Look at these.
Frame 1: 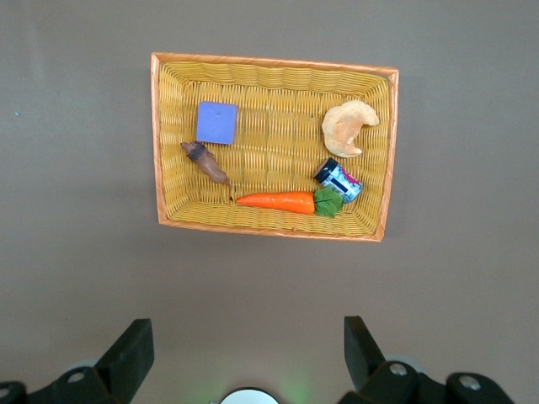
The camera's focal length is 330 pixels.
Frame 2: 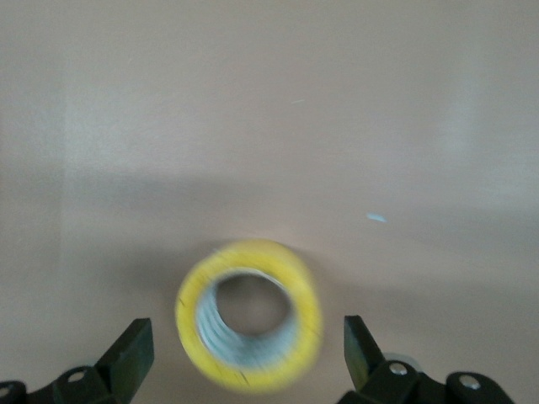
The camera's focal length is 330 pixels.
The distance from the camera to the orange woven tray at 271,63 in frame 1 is 51 centimeters.
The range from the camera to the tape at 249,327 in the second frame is 30 centimeters.
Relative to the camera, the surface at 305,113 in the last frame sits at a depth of 28 centimeters.
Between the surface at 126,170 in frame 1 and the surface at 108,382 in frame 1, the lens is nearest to the surface at 108,382 in frame 1.
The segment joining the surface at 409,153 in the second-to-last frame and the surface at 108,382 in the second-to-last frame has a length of 59 centimeters.
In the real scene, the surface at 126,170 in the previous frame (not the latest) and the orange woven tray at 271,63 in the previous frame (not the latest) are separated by 33 centimeters, point to point.
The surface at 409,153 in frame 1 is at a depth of 59 centimeters.
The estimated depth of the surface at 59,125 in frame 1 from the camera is 60 centimeters.
